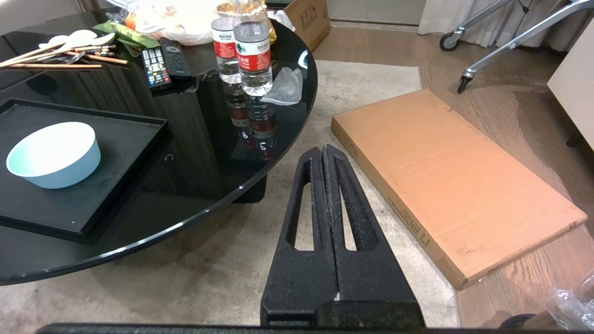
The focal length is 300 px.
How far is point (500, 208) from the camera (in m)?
0.85
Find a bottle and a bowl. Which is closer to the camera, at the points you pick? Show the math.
Bottle: pixel (250, 30), depth ≈ 54.2 cm
Bowl: pixel (54, 158), depth ≈ 48.7 cm
Compare the depths: 48.7 < 54.2
Closer to the camera: bowl
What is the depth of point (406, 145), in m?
1.03
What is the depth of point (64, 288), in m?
0.82
